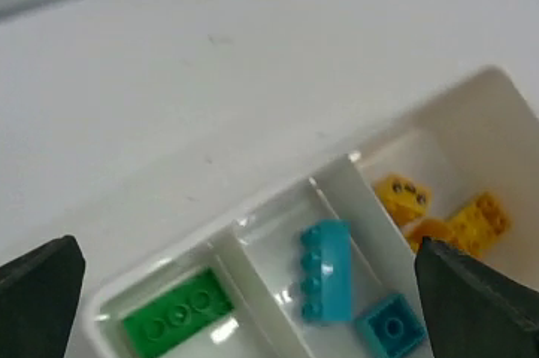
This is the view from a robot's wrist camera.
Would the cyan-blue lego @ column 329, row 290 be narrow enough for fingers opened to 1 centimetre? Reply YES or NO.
NO
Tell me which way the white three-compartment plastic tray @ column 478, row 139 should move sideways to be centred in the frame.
left
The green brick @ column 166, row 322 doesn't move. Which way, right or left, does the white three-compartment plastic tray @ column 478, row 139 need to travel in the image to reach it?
left
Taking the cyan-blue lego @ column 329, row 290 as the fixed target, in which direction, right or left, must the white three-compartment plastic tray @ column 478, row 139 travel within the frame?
left
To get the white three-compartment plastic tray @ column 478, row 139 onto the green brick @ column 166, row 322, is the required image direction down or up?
down
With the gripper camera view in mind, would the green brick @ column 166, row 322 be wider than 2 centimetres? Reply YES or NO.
YES
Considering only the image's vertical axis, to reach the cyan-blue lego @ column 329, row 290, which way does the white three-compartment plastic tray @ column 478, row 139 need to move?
down
